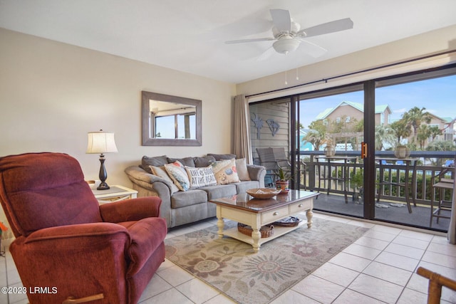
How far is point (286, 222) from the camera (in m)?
2.97
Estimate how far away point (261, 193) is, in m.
2.75
